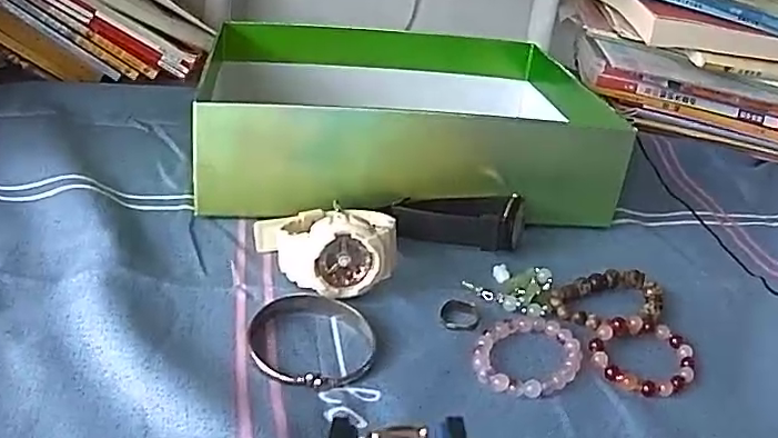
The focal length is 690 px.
If you nudge a selection box from the cream watch at (333, 252) to the black watch at (487, 222) on this image using arrow keys, do you press right or left?

right

Turned a quarter turn clockwise, would the cream watch at (333, 252) sit above the black watch at (487, 222) in the picture?

yes

